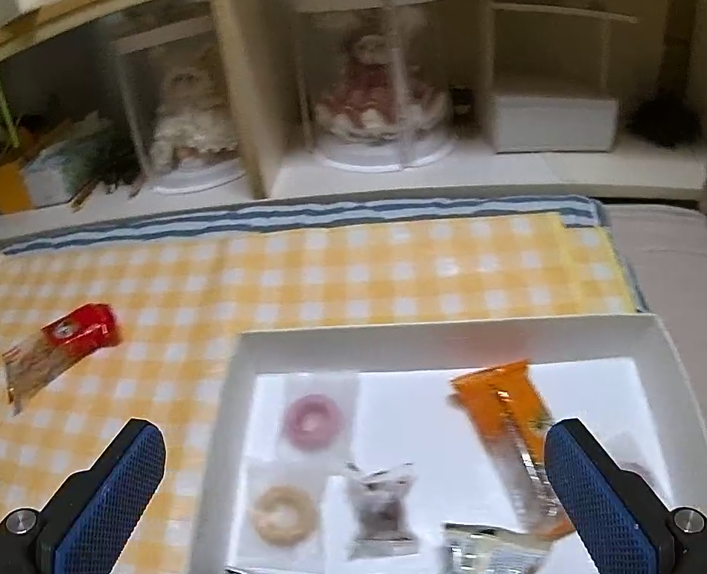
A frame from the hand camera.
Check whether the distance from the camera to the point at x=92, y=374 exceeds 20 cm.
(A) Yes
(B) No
(A) Yes

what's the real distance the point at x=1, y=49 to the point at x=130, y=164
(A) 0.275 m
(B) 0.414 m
(A) 0.275 m

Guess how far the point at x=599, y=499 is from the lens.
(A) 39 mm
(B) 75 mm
(B) 75 mm

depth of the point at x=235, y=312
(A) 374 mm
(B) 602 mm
(A) 374 mm

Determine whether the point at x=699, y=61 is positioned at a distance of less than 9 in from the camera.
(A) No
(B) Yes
(A) No

